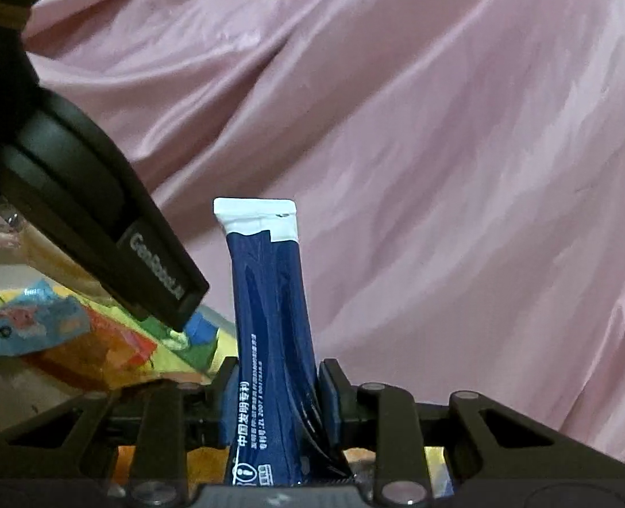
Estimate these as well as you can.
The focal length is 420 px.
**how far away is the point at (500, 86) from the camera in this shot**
Around 45.6 cm

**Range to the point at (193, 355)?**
Around 34.3 cm

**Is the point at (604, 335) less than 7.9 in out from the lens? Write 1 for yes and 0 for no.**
0

